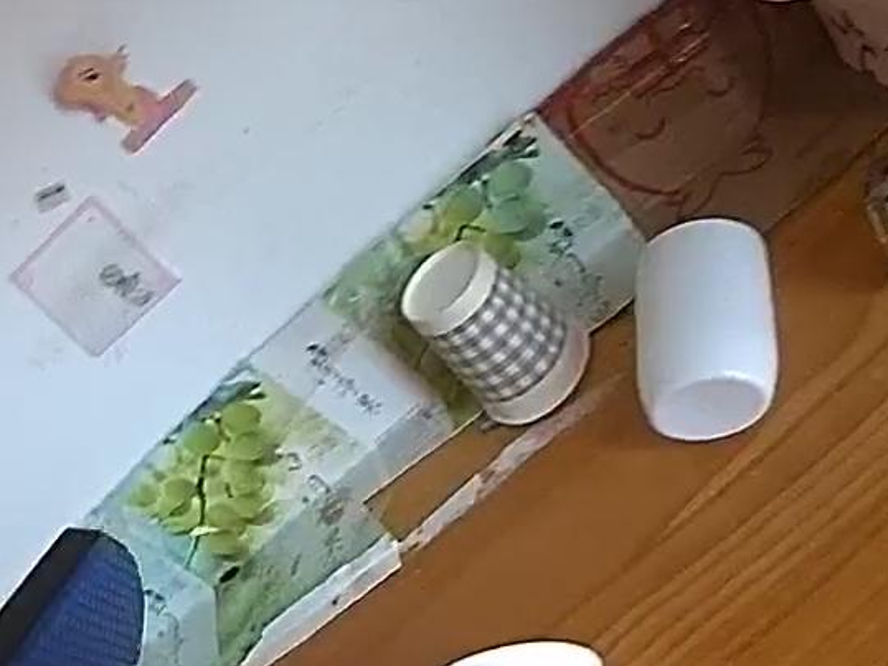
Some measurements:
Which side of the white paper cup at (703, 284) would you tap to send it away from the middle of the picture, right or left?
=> Left.
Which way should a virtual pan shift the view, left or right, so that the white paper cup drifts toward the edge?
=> Left.
